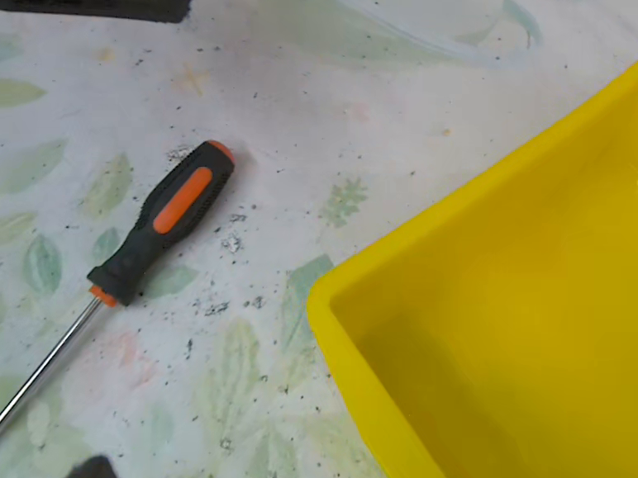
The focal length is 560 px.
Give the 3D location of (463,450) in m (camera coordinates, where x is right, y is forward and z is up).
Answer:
(0.071, 0.273, -0.094)

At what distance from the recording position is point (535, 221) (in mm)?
319

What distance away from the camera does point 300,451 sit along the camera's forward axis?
0.926ft

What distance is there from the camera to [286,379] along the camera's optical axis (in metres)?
0.30

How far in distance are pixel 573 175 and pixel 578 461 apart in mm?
148

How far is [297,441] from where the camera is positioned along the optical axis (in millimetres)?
284

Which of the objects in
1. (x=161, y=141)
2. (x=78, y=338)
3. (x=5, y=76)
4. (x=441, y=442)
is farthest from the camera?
(x=5, y=76)

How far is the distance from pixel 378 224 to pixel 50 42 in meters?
0.27

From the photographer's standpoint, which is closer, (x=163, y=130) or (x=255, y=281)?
(x=255, y=281)

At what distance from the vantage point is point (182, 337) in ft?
1.02

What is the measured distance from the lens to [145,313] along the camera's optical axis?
0.32 metres

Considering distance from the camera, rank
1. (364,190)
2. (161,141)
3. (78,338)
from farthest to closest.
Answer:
(161,141)
(364,190)
(78,338)

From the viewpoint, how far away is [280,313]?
1.022ft

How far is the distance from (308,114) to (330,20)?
86 millimetres

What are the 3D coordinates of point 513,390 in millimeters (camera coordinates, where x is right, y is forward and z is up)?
(100, 282, -72)

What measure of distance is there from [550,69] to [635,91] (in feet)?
0.34

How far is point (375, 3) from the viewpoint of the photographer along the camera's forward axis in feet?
1.35

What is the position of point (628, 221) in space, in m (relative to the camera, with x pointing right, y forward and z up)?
(0.188, 0.314, 0.009)

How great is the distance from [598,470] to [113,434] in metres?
0.23

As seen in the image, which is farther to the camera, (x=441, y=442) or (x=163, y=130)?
(x=163, y=130)

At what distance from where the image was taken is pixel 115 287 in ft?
0.98

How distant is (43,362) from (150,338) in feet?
0.16

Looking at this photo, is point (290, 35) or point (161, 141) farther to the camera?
point (290, 35)
